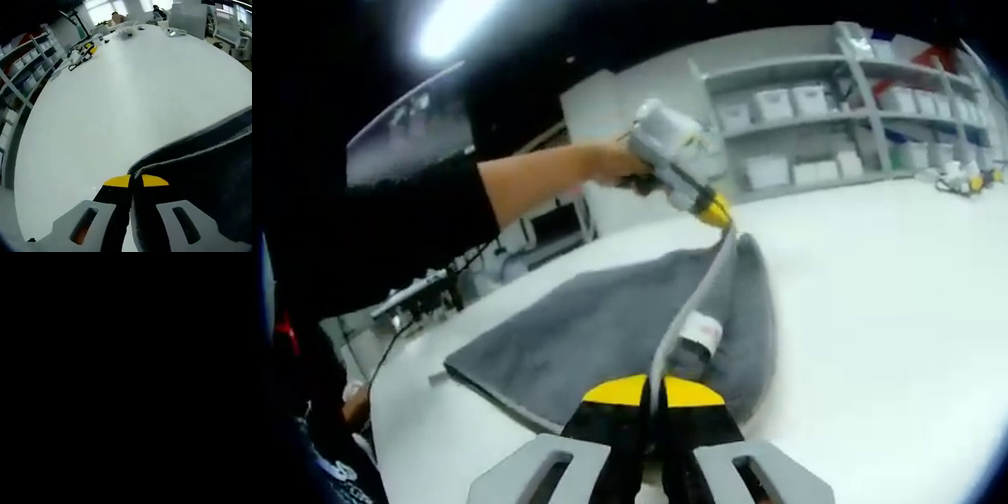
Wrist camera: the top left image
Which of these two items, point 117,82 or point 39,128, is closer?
point 117,82

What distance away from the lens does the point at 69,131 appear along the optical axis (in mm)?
290

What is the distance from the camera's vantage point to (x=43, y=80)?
2440 millimetres

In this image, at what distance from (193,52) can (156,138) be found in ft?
1.24

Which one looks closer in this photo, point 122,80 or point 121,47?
point 122,80

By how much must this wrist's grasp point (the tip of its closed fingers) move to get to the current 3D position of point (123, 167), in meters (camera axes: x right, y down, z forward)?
(-0.012, 0.022, 0.061)

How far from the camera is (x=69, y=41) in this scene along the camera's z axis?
325.1 cm

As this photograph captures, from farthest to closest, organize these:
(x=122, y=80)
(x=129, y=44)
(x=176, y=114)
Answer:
(x=129, y=44)
(x=122, y=80)
(x=176, y=114)

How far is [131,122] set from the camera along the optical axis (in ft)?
0.75

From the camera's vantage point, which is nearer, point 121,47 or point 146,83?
point 146,83

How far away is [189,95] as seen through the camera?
0.693 feet

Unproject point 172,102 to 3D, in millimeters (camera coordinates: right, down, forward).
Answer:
(98, -51, 219)

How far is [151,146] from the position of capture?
0.19 meters

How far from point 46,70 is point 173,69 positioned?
3.40 metres

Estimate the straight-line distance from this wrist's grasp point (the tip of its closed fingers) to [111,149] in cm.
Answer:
9.5

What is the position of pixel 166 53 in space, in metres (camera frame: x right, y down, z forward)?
(0.148, -0.274, 0.336)

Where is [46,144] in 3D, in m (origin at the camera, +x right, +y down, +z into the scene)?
(-0.281, 0.064, 0.311)

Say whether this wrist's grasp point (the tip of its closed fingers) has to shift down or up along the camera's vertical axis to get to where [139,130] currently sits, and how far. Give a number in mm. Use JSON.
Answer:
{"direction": "up", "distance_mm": 41}

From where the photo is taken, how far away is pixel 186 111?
0.642 feet

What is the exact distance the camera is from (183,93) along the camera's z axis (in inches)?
8.65

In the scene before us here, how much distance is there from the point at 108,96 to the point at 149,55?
245 mm

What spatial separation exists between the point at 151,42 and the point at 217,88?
444mm

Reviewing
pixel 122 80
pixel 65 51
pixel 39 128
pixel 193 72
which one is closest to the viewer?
pixel 193 72

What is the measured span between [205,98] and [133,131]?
0.572 ft

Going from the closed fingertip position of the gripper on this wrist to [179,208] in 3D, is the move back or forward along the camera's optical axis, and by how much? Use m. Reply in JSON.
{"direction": "back", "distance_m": 0.074}

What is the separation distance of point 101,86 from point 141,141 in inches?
9.51

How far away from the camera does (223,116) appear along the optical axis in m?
0.16
